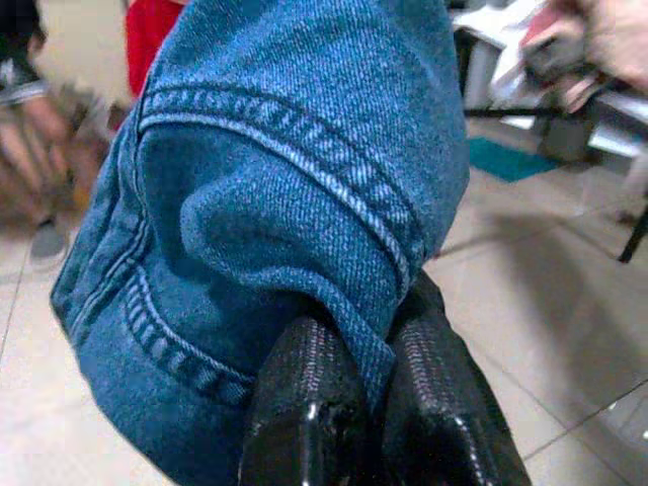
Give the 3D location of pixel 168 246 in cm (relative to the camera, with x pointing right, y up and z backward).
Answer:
(-4.2, -0.3, -10.9)

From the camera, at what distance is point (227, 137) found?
0.085 m

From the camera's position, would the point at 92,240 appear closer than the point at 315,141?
No

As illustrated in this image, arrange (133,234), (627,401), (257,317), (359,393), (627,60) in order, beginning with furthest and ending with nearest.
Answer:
1. (627,401)
2. (627,60)
3. (133,234)
4. (257,317)
5. (359,393)

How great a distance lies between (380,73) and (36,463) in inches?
42.41

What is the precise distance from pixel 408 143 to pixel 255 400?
0.054m

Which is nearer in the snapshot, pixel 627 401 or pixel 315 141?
pixel 315 141

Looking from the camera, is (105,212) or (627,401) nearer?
(105,212)

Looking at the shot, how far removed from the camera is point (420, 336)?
68 millimetres

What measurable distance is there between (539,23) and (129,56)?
3.279 ft

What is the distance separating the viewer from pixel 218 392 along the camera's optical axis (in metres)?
0.096

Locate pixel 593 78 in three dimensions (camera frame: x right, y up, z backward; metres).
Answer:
(0.216, 0.127, -0.329)

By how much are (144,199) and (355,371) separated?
78 millimetres

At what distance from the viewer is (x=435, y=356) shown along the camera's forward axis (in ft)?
0.206

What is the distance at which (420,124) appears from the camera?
82 mm

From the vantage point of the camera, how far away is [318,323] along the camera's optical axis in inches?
2.67

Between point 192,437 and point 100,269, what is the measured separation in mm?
64

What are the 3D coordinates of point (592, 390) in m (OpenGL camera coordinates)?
(0.594, -0.342, -0.905)

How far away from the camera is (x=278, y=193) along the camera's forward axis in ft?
0.243

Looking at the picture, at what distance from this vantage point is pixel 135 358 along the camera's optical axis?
107mm

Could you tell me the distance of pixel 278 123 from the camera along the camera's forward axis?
0.080 m

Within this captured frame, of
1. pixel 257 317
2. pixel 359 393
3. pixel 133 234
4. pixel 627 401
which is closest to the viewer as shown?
pixel 359 393

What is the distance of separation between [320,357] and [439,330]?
22 millimetres
